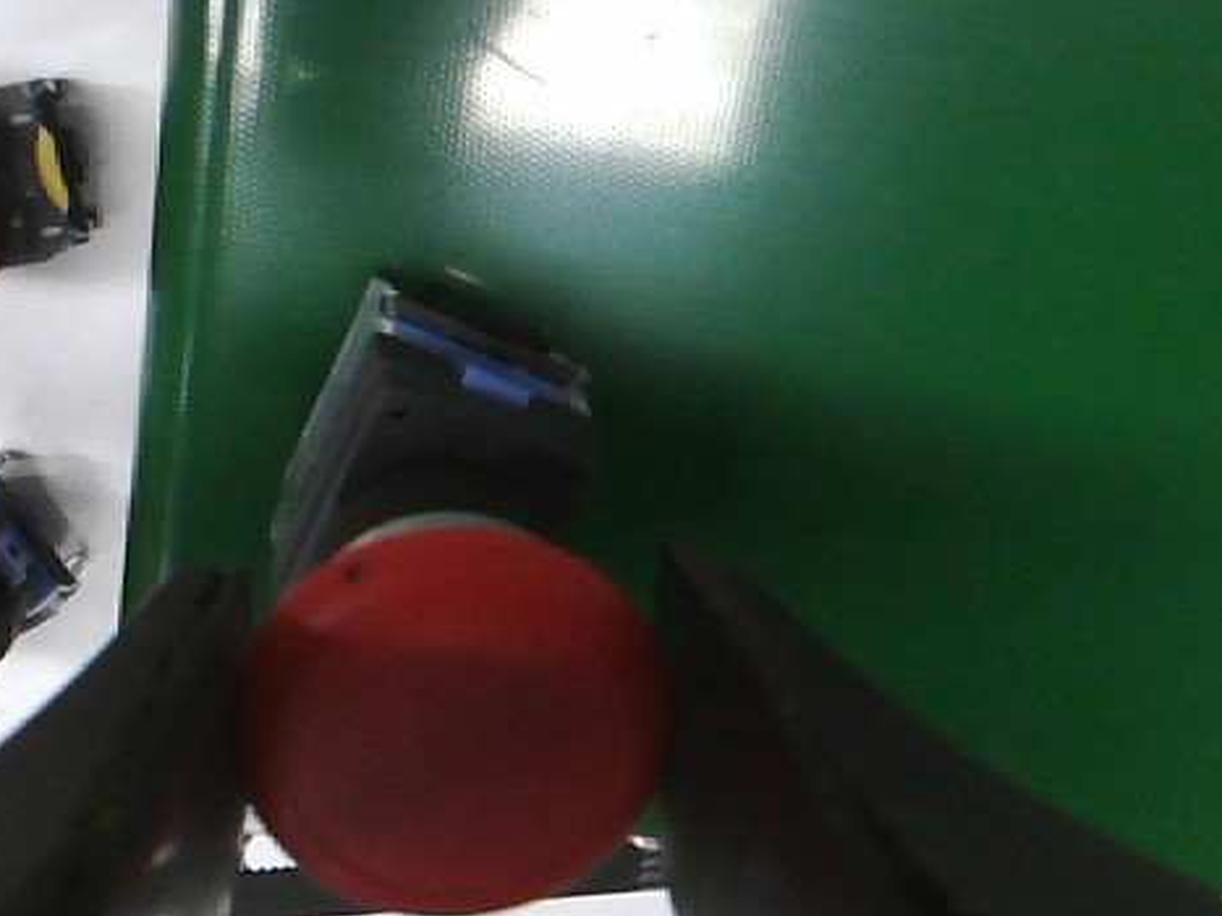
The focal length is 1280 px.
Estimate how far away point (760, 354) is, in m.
0.185
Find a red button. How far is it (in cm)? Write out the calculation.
Position in the image: (459, 689)
Opposite edges: (247, 721), (665, 721)
Span in the image = 665 − 247 = 418 px
Real span ≈ 3.7 cm
Depth = focal length × real span / span in the image = 1280 × 3.7 / 418 = 11.3 cm
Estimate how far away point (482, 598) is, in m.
0.112
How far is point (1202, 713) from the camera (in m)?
0.201
